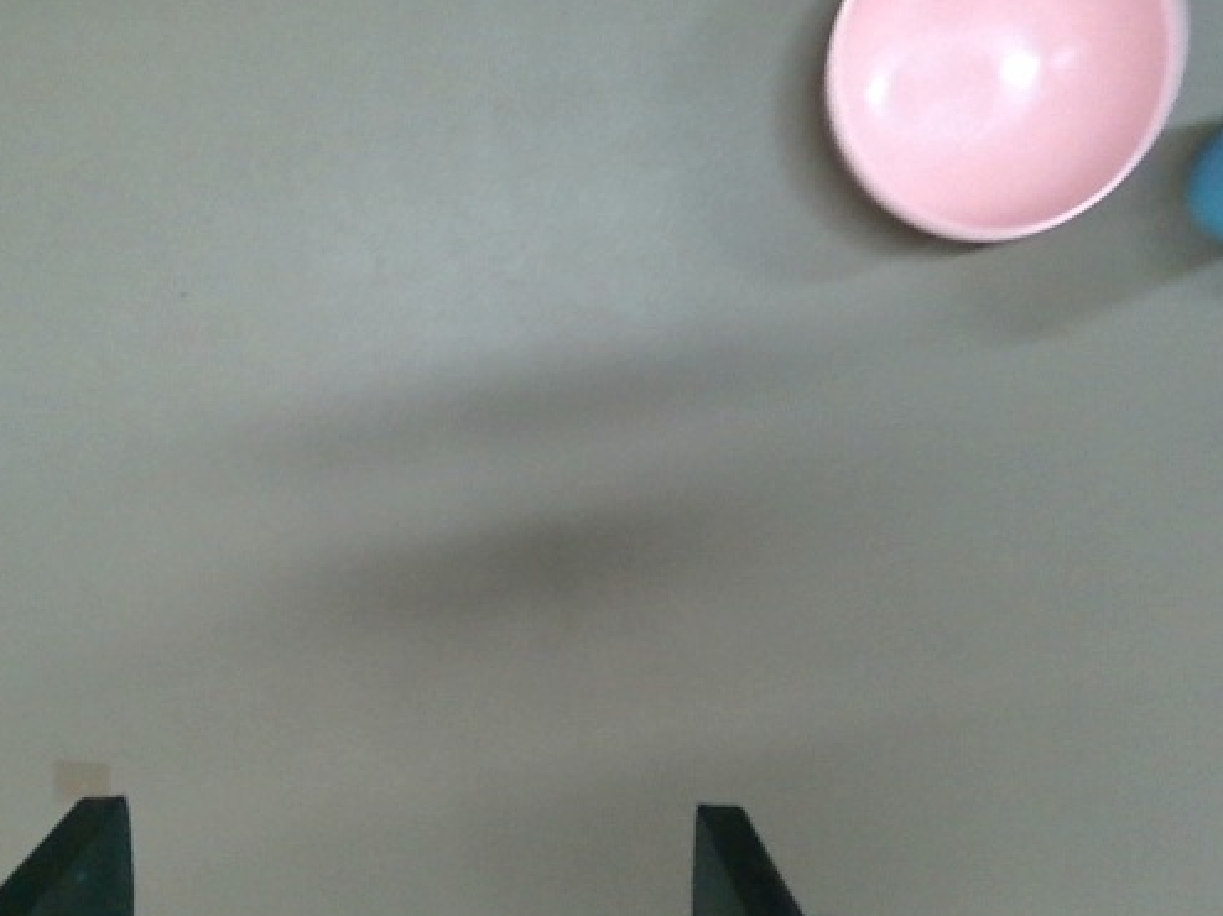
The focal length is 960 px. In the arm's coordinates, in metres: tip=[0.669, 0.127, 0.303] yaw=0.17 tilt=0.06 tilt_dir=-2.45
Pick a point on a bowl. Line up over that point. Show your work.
Bowl: at (1008, 38)
Where the gripper would land: (489, 504)
Error right in the image ~ 0.226 m
Error up in the image ~ 0.206 m
Image right, in the arm's axes = (cos(yaw), sin(yaw)) = (cos(0.17), sin(0.17)) = (0.986, 0.169)
Image up, in the arm's axes = (-sin(yaw), cos(yaw)) = (-0.169, 0.986)
Move = error right * image right + error up * image up = 0.226 * (0.986, 0.169) + 0.206 * (-0.169, 0.986) = (0.188, 0.241) m
New position = tip + move = (0.669, 0.127) + (0.188, 0.241) = (0.857, 0.368) m
Length of the move = sqrt(0.188**2 + 0.241**2) = 0.306 m
Lined up already (within 0.02 m)? 0.306 >= 0.02, so no
